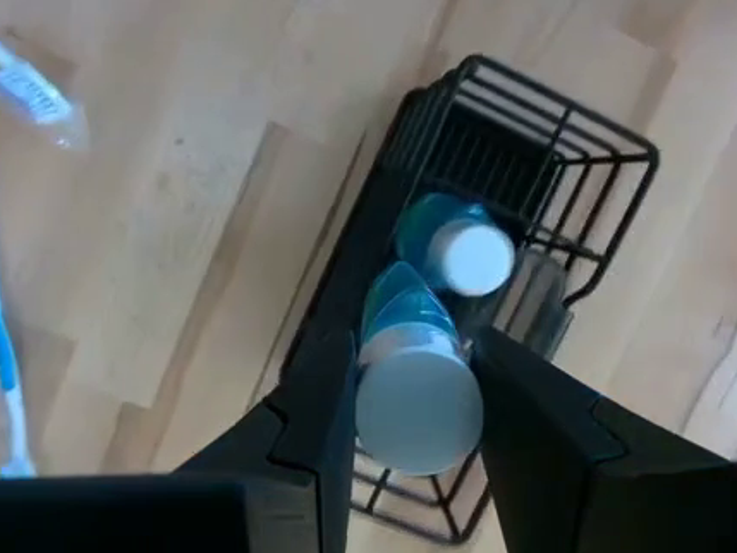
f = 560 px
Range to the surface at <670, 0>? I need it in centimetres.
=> About 27.1 centimeters
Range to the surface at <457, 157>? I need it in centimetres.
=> About 26.2 centimeters
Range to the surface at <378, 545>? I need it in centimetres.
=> About 30.8 centimeters
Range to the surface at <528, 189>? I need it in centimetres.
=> About 27.0 centimeters
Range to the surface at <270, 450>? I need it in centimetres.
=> About 6.1 centimeters
